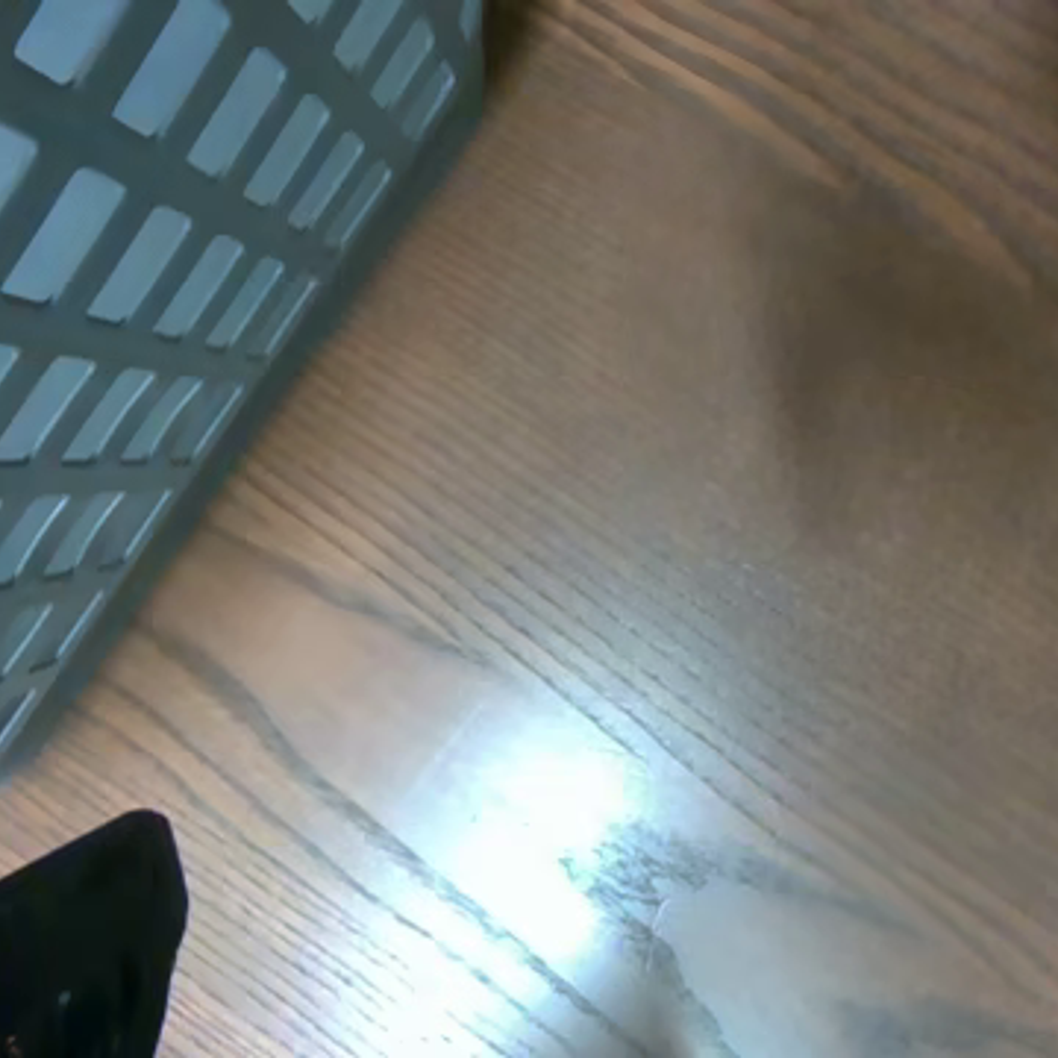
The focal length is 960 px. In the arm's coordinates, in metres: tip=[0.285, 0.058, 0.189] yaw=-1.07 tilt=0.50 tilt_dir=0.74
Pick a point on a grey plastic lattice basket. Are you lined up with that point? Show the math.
Grey plastic lattice basket: pixel (45, 207)
Where the gripper would land: (709, 660)
Error right in the image ≈ -0.106 m
Error up in the image ≈ 0.089 m
Image right, in the arm's axes = (cos(yaw), sin(yaw)) = (cos(-1.07), sin(-1.07)) = (0.480, -0.877)
Image up, in the arm's axes = (-sin(yaw), cos(yaw)) = (0.877, 0.480)
Move = error right × image right + error up × image up = -0.106 × (0.480, -0.877) + 0.089 × (0.877, 0.480) = (0.027, 0.136) m
Goal = tip + move = (0.285, 0.058) + (0.027, 0.136) = (0.312, 0.194) m
Distance to move = √(0.027² + 0.136²) = 0.139 m
Lined up (within 0.02 m)? 0.139 ≥ 0.02, so no
